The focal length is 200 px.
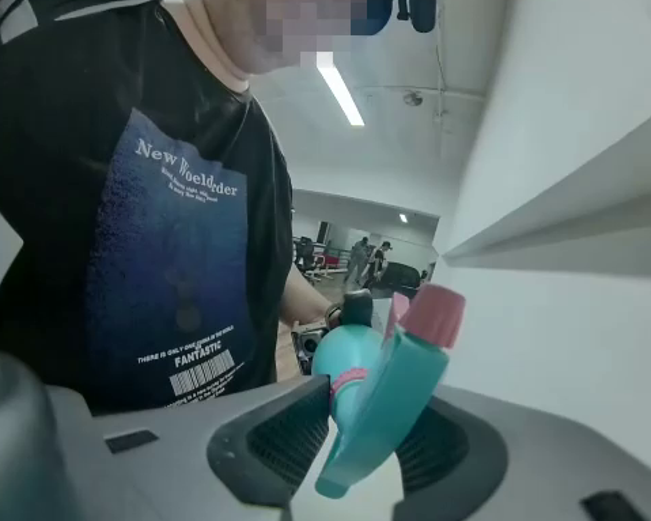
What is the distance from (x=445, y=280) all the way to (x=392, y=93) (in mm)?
2762

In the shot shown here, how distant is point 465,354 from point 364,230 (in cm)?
467.2

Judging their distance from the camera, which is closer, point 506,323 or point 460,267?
point 506,323

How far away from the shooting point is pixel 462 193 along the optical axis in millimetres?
2149

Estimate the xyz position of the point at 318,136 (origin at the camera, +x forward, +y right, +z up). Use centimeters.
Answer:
(418.0, -20.8, 268.9)

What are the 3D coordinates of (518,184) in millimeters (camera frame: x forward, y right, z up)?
(478, 614, 268)

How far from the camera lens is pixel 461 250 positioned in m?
1.708

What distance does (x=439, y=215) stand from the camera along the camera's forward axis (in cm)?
308.6

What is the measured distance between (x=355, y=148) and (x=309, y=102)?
4.046 ft

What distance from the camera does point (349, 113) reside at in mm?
2348

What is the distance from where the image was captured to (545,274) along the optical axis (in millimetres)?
438

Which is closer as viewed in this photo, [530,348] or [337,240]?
[530,348]

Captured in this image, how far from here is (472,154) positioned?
1.892 metres

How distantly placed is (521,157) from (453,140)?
271.3 centimetres

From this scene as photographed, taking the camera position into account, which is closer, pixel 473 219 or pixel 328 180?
pixel 473 219

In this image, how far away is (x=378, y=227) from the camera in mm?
5283

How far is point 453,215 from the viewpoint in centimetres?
296.9
